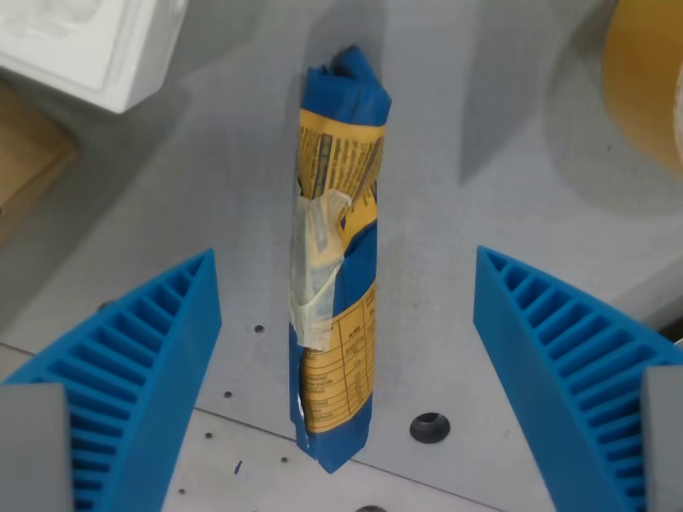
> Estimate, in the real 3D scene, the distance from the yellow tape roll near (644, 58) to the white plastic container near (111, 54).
approx. 148 mm
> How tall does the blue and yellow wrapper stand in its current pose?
approx. 38 mm
